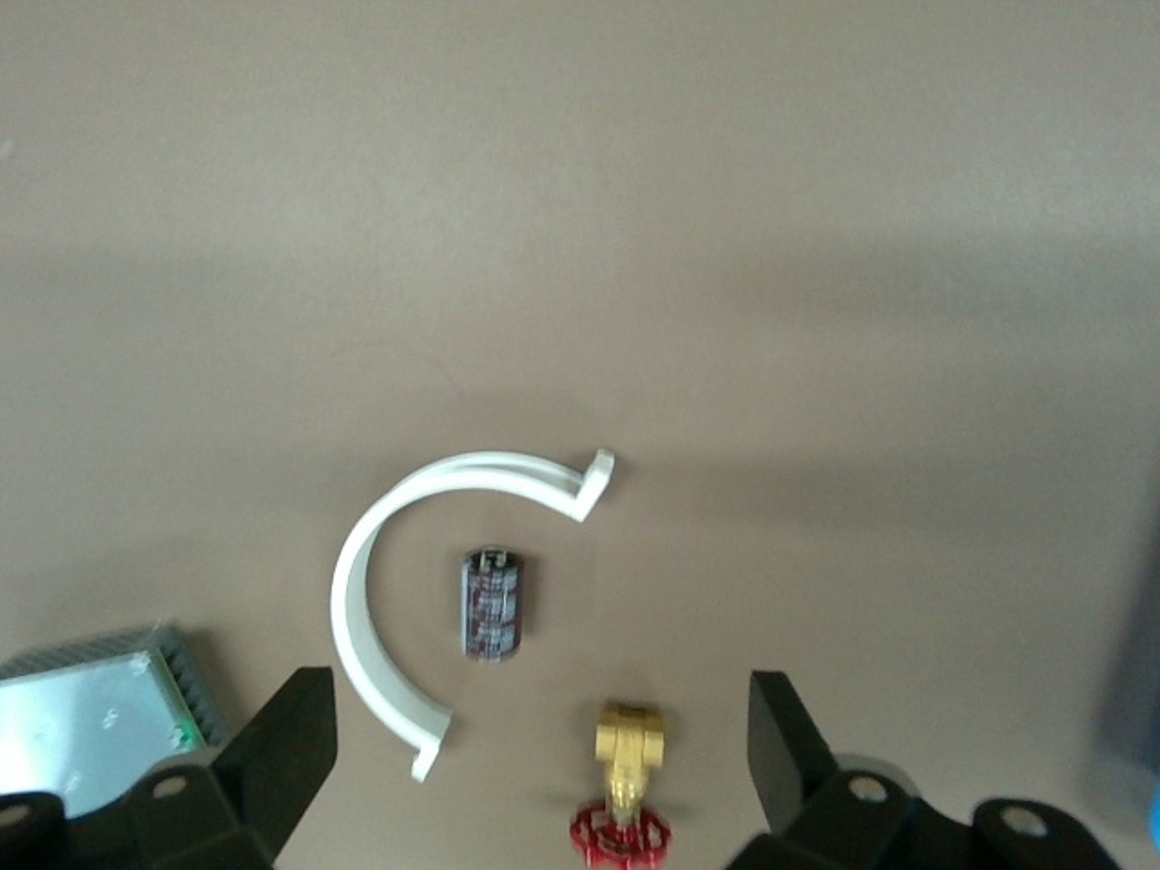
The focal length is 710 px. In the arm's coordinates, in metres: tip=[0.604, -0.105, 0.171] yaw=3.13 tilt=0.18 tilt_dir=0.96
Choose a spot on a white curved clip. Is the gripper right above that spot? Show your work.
White curved clip: at (546, 481)
Going straight down, the gripper lands at: (597, 501)
Offset right in the picture ≈ -0.024 m
Offset up in the picture ≈ 0.008 m
Picture right, in the arm's axes = (cos(yaw), sin(yaw)) = (cos(3.13), sin(3.13)) = (-1.000, 0.012)
Picture up, in the arm's axes = (-sin(yaw), cos(yaw)) = (-0.012, -1.000)
Move = offset right · picture right + offset up · picture up = -0.024 · (-1.000, 0.012) + 0.008 · (-0.012, -1.000) = (0.024, -0.008) m
Goal = tip + move = (0.604, -0.105) + (0.024, -0.008) = (0.628, -0.113) m
Distance to move = √(0.024² + (-0.008)²) = 0.025 m
Lined up (within 0.02 m)? 0.025 ≥ 0.02, so no
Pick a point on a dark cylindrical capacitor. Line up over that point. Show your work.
Dark cylindrical capacitor: at (493, 615)
Going straight down, the gripper lands at: (597, 501)
Offset right in the picture ≈ -0.050 m
Offset up in the picture ≈ -0.057 m
Picture right, in the arm's axes = (cos(yaw), sin(yaw)) = (cos(3.13), sin(3.13)) = (-1.000, 0.012)
Picture up, in the arm's axes = (-sin(yaw), cos(yaw)) = (-0.012, -1.000)
Move = offset right · picture right + offset up · picture up = -0.050 · (-1.000, 0.012) + (-0.057) · (-0.012, -1.000) = (0.051, 0.056) m
Goal = tip + move = (0.604, -0.105) + (0.051, 0.056) = (0.655, -0.049) m
Distance to move = √(0.051² + 0.056²) = 0.076 m
Lined up already (within 0.02 m)? 0.076 ≥ 0.02, so no
